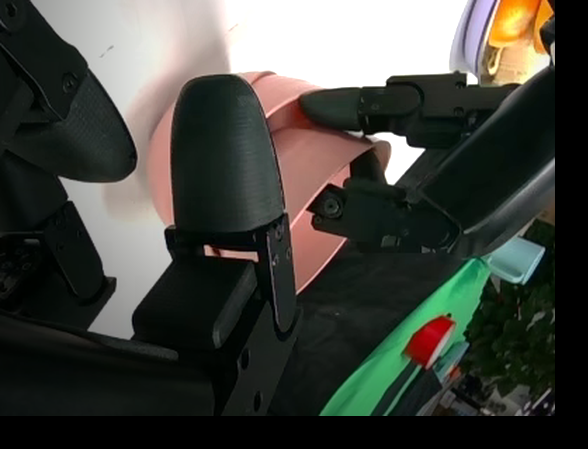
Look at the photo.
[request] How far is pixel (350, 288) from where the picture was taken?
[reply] 92.8 cm
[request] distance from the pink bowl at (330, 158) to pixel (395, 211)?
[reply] 4.8 cm
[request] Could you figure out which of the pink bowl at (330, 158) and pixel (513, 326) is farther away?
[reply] pixel (513, 326)
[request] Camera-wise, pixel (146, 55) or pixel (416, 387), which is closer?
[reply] pixel (146, 55)
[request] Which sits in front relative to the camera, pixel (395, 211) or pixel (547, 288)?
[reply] pixel (395, 211)
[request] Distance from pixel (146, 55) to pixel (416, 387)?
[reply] 117.2 cm
